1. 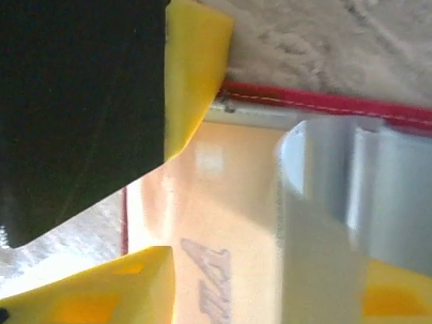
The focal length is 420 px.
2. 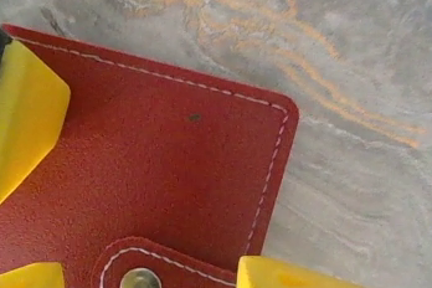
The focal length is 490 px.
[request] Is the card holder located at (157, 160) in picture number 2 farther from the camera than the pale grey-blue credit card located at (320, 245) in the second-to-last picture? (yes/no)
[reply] Yes
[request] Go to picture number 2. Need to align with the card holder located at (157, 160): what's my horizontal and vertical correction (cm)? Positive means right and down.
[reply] (0.2, -0.8)
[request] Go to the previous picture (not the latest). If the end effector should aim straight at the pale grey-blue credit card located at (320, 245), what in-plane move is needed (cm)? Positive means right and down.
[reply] (1.8, -0.8)
